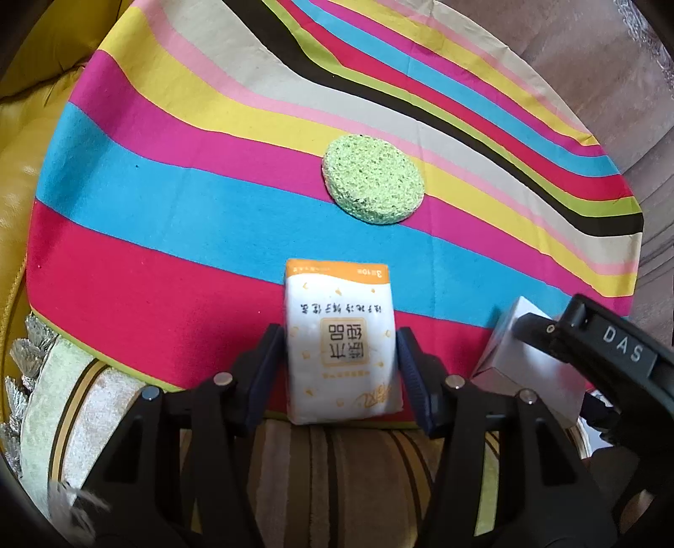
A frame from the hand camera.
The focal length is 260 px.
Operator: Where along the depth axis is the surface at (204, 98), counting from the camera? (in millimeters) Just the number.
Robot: 162
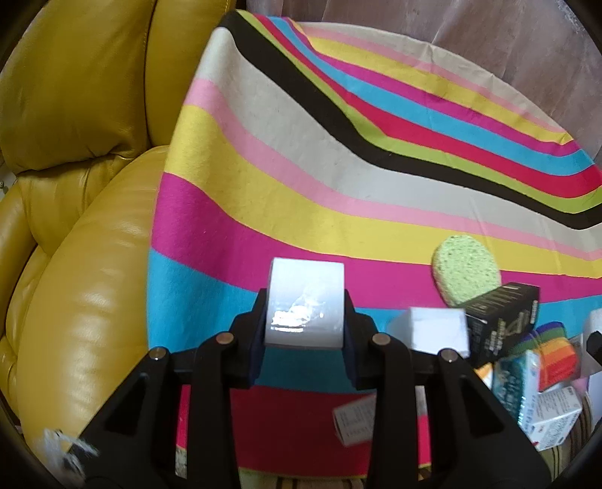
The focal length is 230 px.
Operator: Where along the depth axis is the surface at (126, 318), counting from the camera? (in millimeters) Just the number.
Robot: 121
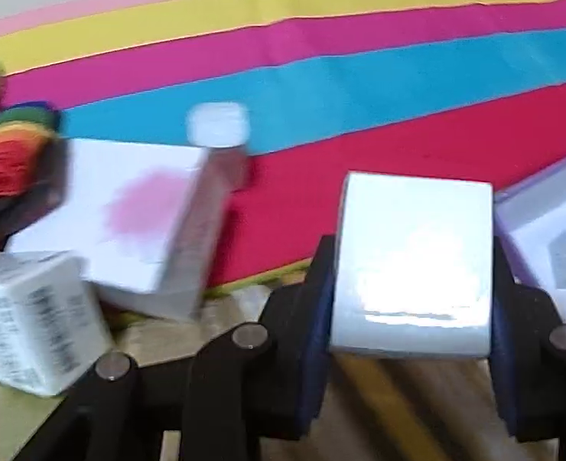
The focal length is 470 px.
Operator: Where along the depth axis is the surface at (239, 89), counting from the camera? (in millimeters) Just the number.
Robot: 277
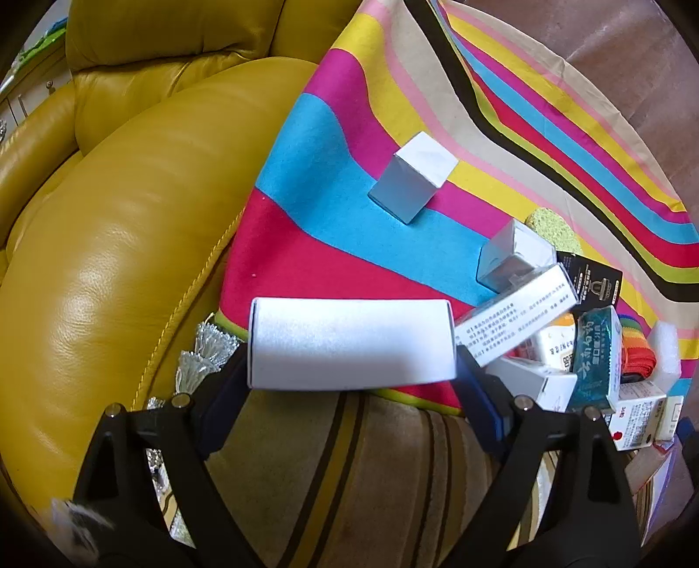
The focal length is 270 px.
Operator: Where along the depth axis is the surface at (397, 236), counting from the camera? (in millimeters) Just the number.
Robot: 172
